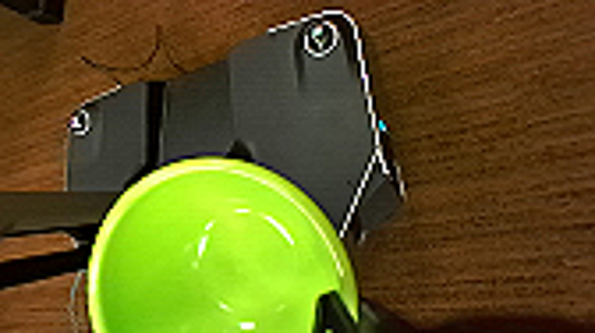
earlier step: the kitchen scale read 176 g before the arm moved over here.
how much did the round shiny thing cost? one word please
unknown
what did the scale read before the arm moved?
the scale read 176 g.
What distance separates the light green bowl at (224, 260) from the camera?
6 inches.
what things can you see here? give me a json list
["green bowl", "dark grey angular object", "wood-grain surface", "dark gripper parts"]
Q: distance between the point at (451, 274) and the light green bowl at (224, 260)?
24 inches.
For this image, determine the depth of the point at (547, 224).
24 inches.
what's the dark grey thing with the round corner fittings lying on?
it's lying on a brown wood-grain surface.
